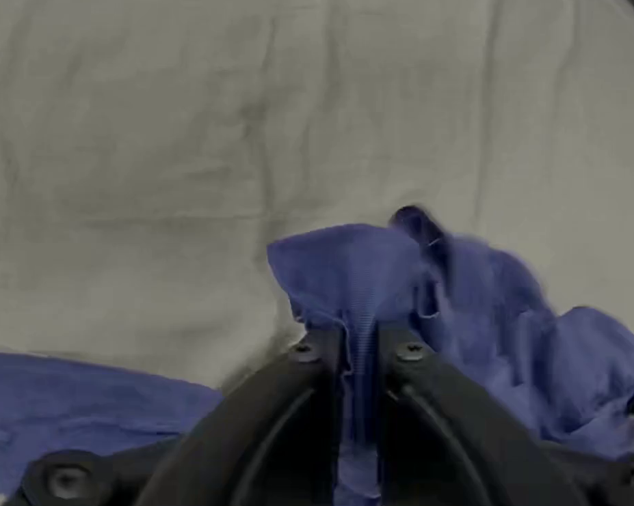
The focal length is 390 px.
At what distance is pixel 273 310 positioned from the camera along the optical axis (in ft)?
0.773

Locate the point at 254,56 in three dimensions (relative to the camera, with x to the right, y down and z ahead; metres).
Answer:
(-0.055, -0.159, 0.290)

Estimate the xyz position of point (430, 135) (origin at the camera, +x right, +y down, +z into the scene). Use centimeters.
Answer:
(9.5, -9.6, 30.4)

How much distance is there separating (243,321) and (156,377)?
6.3cm

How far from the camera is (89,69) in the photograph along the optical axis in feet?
0.824

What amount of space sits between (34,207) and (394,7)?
0.386 metres

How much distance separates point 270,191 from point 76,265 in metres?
0.136

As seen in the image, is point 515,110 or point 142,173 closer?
point 142,173

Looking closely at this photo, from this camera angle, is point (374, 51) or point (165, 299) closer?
point (165, 299)

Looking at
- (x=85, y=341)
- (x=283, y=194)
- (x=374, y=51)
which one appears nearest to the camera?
(x=85, y=341)

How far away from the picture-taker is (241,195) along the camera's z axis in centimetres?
25.2

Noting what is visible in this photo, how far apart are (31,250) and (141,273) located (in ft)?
0.250

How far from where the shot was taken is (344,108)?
0.293 metres

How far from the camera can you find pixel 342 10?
331 mm

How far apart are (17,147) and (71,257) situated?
97 millimetres

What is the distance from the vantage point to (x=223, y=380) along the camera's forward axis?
0.217 meters

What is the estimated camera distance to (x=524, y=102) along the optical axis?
13.74 inches

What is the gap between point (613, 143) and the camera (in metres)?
0.372

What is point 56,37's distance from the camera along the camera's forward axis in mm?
251

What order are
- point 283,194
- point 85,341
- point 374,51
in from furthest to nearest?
point 374,51 > point 283,194 > point 85,341

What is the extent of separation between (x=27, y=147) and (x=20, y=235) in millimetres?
66

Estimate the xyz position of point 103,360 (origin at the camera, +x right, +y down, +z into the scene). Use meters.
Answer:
(-0.122, 0.067, 0.204)
